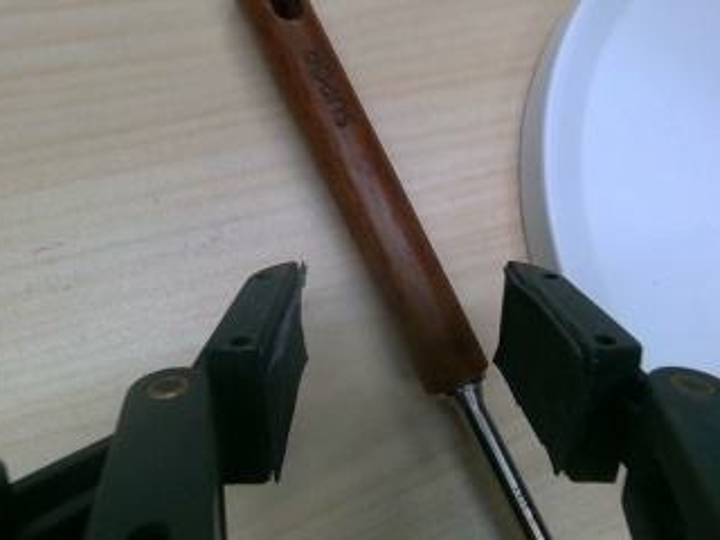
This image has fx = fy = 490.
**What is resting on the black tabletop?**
The tabletop isn't black; it's light wood-coloured.

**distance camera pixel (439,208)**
About 13.8 cm.

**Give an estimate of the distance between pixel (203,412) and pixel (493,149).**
About 11.4 cm.

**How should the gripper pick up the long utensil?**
Close the jaws across its handle.

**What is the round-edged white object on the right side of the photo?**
It looks like a white plate or a similar round dish, only partly in view.

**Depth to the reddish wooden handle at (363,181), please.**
About 12.0 cm.

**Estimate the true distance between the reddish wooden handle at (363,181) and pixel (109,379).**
About 7.8 cm.

